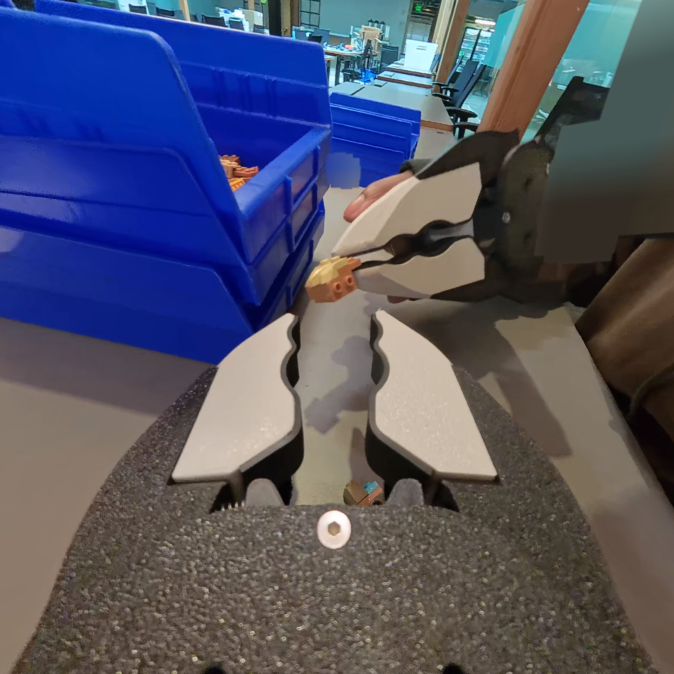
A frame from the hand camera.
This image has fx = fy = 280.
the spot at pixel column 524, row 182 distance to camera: 16 centimetres
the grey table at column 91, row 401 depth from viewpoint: 19 centimetres
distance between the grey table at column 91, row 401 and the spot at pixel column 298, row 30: 663 centimetres
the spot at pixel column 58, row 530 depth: 14 centimetres
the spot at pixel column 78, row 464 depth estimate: 16 centimetres
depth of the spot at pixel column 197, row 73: 25 centimetres
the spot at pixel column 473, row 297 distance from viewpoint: 17 centimetres
